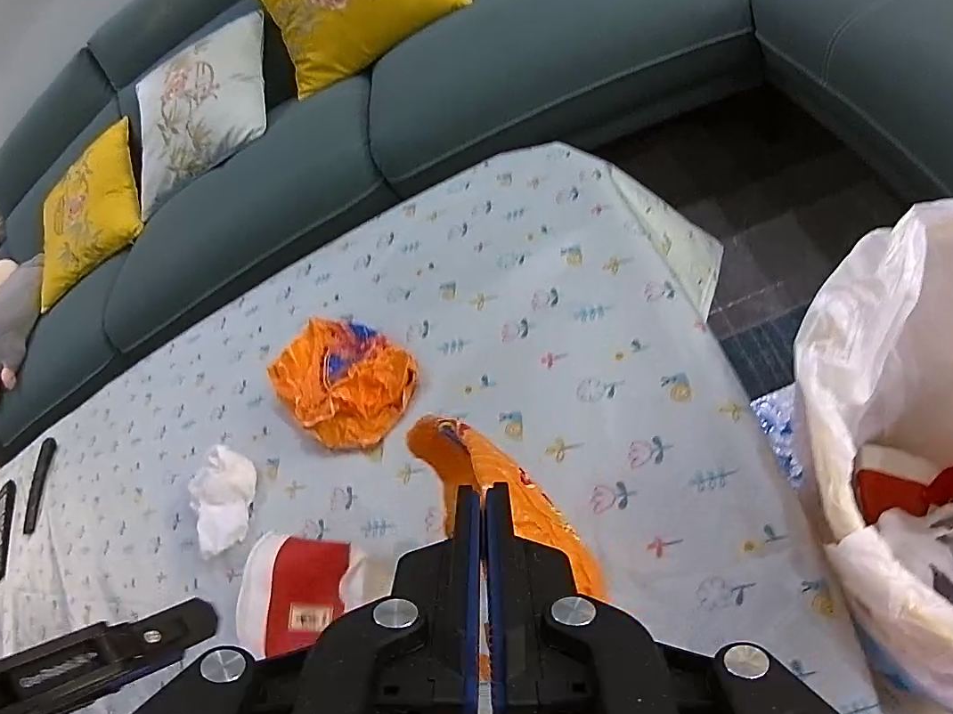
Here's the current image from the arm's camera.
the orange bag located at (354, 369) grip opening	3 inches
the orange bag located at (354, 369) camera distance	15 inches
